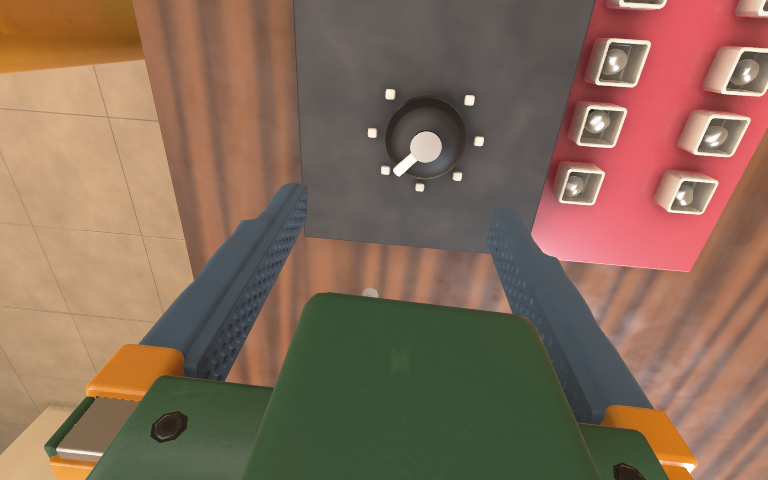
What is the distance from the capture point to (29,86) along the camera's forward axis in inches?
48.75

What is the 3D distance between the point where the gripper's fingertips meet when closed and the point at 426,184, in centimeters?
18.3

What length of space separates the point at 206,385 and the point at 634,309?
1.666 feet

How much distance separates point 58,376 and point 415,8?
8.277 ft

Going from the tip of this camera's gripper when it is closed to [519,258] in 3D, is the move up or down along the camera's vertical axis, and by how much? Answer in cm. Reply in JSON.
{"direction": "down", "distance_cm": 1.8}

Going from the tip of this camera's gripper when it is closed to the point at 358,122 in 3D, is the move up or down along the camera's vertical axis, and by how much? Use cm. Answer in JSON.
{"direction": "up", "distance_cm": 8.8}

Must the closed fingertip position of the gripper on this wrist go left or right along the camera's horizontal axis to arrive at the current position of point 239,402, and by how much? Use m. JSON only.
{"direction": "left", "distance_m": 0.029}

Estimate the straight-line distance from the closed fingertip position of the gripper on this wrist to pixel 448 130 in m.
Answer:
0.15

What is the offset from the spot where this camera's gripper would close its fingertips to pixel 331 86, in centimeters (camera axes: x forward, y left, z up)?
(14.3, 5.0, 11.4)

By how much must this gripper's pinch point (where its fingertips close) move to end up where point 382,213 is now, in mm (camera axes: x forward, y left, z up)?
(194, 8, 13)

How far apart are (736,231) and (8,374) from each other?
2.88 metres

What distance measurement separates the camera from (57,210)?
1459 millimetres

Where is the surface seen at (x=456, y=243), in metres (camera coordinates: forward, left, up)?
(0.371, -0.071, -0.003)

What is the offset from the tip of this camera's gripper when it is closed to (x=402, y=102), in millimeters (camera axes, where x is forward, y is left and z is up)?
(144, -9, 101)

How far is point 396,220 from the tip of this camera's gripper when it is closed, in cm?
19.7

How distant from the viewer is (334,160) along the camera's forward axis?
1.119 feet

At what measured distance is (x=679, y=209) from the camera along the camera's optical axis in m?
0.36

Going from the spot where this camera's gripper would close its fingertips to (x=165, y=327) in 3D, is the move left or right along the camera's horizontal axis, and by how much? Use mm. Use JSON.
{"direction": "left", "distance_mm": 55}

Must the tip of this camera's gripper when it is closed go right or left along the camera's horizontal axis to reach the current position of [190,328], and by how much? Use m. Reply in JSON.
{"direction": "left", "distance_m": 0.050}

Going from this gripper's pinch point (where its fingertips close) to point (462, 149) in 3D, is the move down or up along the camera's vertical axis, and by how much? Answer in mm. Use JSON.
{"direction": "up", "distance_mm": 61}
